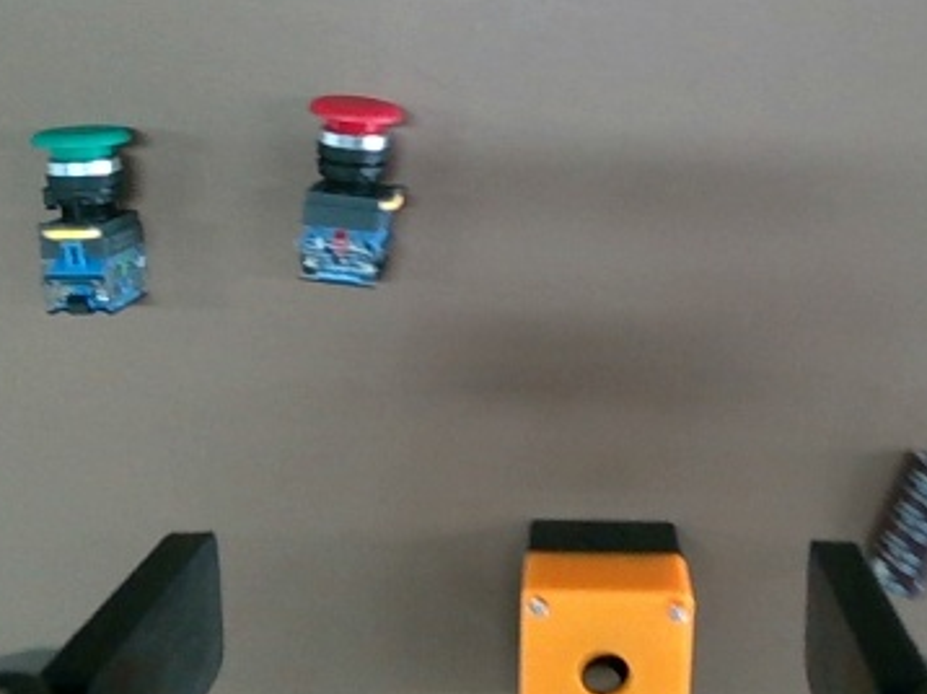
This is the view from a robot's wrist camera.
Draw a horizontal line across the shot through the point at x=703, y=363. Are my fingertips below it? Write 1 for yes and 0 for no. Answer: 1
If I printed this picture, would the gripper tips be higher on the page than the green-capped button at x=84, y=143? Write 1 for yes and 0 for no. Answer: 0
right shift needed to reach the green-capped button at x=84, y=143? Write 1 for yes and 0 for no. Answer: 0
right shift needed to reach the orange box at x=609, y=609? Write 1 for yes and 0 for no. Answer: 1
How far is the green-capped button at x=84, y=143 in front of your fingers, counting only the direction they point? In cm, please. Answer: 25.7
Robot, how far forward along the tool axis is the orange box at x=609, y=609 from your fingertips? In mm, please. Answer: 244
